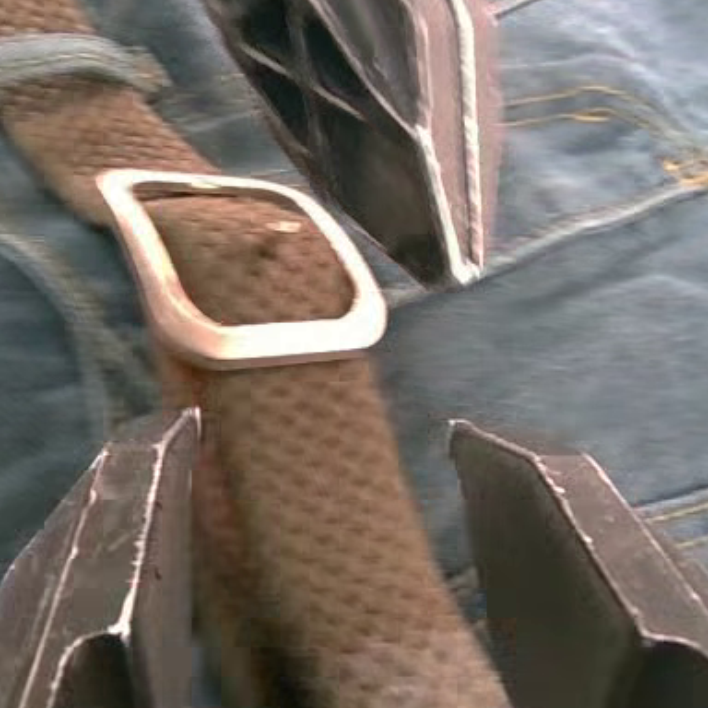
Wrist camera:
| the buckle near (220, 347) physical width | 4.0 cm. |
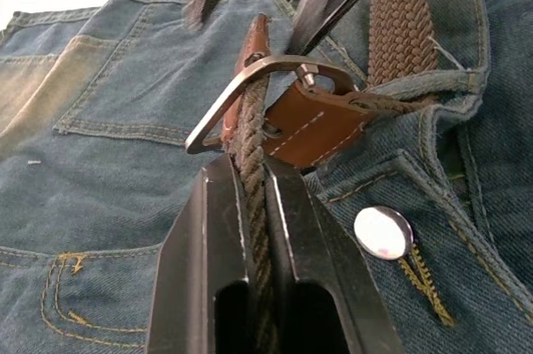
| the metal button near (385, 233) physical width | 1.6 cm. |
